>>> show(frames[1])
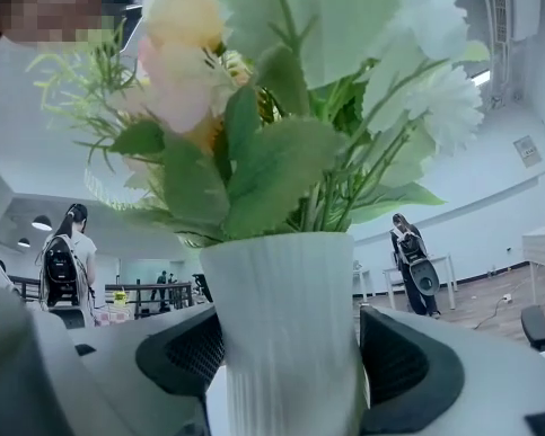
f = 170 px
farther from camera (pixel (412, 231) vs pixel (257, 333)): pixel (412, 231)
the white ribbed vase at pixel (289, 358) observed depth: 6 cm
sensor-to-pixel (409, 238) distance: 180 cm
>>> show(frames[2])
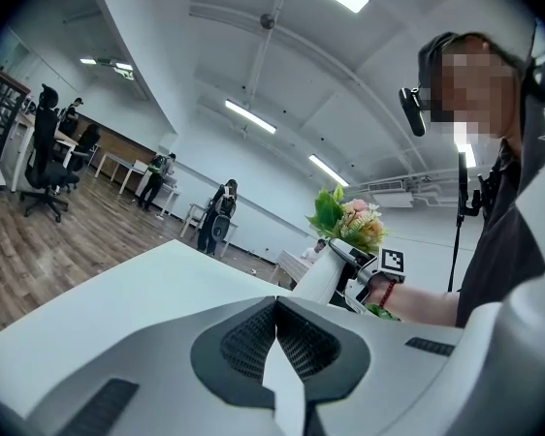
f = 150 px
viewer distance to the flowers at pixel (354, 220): 36 cm
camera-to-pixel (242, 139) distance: 407 cm
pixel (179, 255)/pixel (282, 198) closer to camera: pixel (179, 255)
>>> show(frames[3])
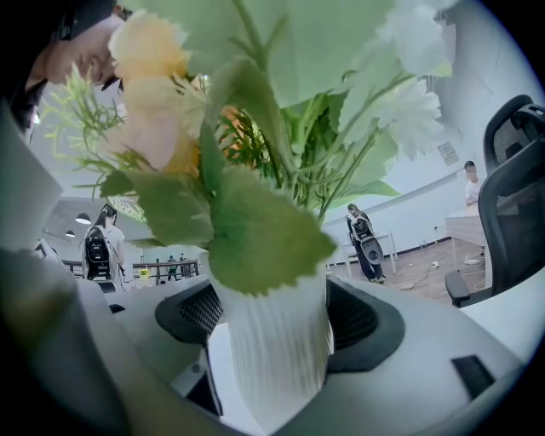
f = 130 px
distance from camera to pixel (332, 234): 396 cm
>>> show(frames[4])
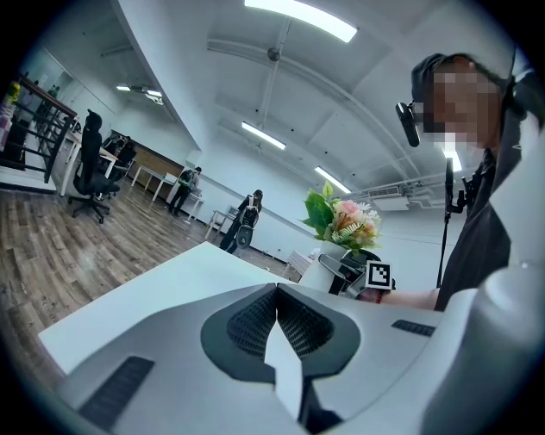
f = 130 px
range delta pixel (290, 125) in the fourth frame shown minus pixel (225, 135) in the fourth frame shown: -102 cm
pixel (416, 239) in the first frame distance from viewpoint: 173 cm
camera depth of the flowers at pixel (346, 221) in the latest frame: 32 cm
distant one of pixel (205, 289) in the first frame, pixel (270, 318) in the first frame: pixel (205, 289) in the first frame
